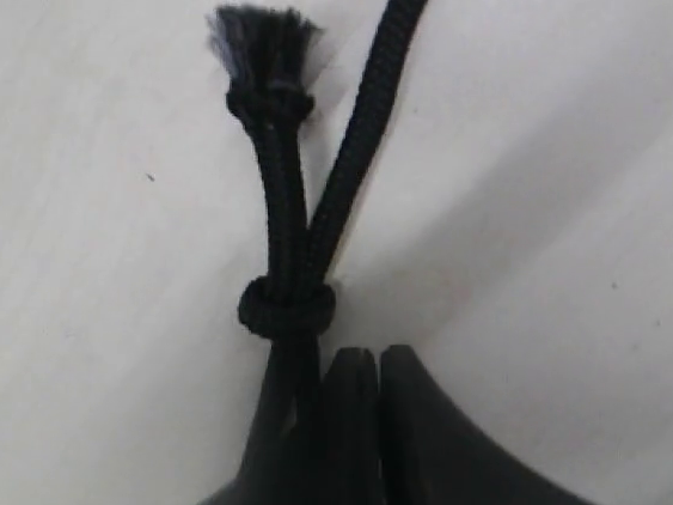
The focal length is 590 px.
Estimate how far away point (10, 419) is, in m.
0.16
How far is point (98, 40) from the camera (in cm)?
12.9
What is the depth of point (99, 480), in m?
0.16
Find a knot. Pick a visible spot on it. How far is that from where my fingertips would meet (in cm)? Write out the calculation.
Where the fingertips would meet: pixel (381, 417), depth ≈ 12.0 cm
Knot: pixel (270, 320), depth ≈ 12.2 cm
Forward = object depth - fingertip depth = 12.2 - 12.0 = 0.2 cm
Right of the fingertips ≈ -2.3 cm
Down from the fingertips ≈ -1.9 cm
Distance = √(forward² + right² + down²) = √(0.2² + (-2.3)² + (-1.9)²) = 3.0 cm
